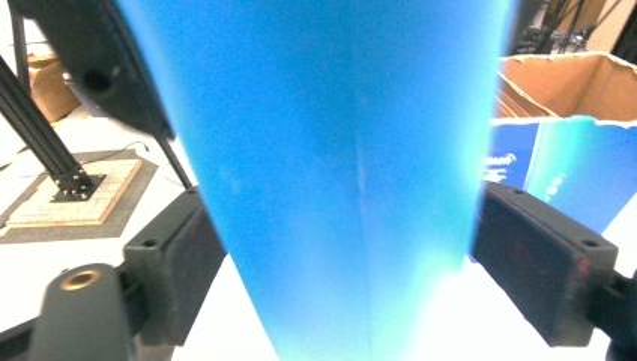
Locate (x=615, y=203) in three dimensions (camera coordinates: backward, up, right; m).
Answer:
(-0.262, -0.019, 0.240)

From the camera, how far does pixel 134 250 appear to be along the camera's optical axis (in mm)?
64

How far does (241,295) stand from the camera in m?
0.315

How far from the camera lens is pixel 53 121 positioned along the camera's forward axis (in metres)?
2.118

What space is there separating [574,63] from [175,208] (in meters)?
0.350

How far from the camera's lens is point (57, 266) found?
1202mm

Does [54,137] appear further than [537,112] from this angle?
Yes

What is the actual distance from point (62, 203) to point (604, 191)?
5.980 ft

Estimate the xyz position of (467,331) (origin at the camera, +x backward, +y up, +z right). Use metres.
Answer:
(-0.272, -0.127, 0.126)

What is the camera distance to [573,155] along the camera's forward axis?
0.229 meters

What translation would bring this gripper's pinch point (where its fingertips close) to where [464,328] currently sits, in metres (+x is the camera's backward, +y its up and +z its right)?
(-0.161, -0.119, 0.115)

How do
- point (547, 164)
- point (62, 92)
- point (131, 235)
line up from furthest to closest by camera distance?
point (62, 92)
point (131, 235)
point (547, 164)

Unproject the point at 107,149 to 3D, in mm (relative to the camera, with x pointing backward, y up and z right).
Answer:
(-1780, 165, -1155)

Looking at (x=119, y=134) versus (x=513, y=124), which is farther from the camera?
(x=119, y=134)

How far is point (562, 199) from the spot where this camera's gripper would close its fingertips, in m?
0.238

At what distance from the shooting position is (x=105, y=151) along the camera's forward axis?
1773 mm

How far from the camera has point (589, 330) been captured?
0.060m

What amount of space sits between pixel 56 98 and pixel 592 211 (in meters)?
2.780

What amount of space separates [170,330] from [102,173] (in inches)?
73.00

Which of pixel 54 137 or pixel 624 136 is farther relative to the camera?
pixel 54 137

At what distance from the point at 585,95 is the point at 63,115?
2.759 meters

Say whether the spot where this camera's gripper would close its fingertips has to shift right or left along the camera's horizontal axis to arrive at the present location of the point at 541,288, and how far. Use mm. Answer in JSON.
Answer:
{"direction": "right", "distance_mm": 35}

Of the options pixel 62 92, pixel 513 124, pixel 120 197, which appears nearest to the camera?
pixel 513 124

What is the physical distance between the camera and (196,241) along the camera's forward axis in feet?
0.249

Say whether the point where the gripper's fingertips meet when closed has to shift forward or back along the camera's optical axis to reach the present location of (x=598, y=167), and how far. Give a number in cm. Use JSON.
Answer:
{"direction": "forward", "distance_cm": 12.4}

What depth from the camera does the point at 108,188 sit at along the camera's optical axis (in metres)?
1.512

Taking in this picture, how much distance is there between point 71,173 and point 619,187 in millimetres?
1816
